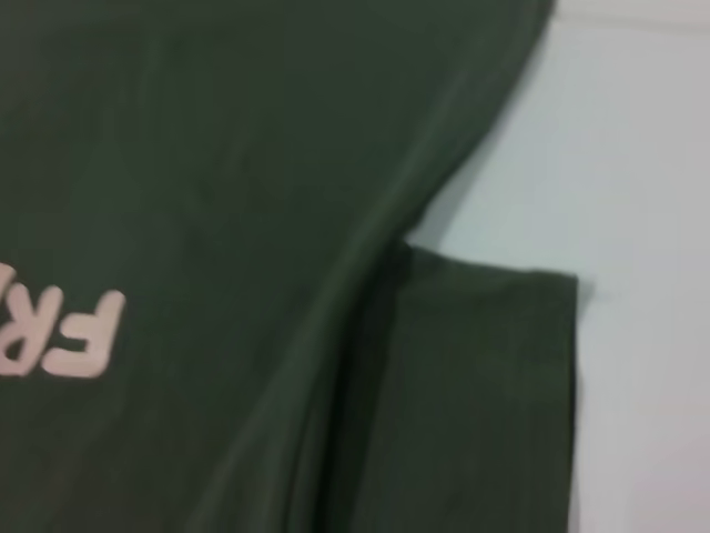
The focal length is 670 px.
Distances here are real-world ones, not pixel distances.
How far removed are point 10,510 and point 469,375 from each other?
0.733 ft

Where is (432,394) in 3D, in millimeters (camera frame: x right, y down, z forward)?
(32, 57, 303)

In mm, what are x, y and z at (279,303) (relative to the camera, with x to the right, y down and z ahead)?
(-42, 18, 346)

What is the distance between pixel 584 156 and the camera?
1.180 ft

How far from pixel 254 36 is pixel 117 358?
0.24 metres

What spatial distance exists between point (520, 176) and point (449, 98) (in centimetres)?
7.1

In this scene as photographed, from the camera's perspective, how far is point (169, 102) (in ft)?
1.45

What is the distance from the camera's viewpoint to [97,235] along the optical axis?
1.291 ft

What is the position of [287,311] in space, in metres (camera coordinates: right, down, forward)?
(-0.037, 0.022, 0.342)

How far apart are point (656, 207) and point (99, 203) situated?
12.28 inches

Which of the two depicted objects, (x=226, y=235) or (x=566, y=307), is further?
(x=226, y=235)

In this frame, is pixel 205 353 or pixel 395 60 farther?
pixel 395 60

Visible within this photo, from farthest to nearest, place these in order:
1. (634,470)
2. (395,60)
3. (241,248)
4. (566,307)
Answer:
(395,60), (241,248), (566,307), (634,470)

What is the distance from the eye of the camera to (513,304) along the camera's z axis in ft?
1.05

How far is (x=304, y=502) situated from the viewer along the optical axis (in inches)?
11.33

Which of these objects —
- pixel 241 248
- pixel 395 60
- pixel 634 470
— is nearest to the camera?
pixel 634 470

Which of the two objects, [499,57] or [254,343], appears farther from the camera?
[499,57]

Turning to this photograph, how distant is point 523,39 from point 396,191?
0.438ft

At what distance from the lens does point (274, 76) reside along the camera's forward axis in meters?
0.44

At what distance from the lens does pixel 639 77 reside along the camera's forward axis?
38.2 cm

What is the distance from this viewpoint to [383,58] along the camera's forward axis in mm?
428

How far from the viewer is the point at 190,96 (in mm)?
443
